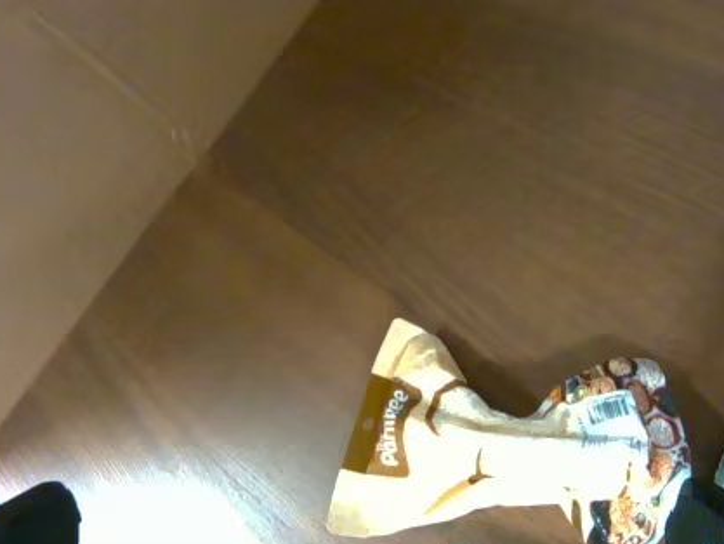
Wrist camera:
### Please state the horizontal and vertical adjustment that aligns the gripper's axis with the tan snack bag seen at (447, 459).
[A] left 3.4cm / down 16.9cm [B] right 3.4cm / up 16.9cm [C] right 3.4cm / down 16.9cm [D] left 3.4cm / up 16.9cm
[C]

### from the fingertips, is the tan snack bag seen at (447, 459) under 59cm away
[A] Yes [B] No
[A]

